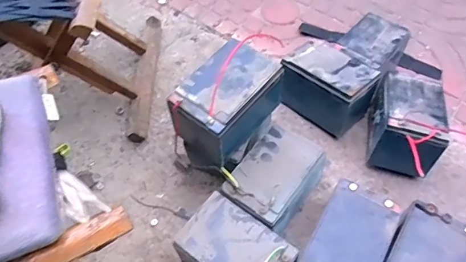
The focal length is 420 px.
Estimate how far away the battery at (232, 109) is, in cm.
63.6
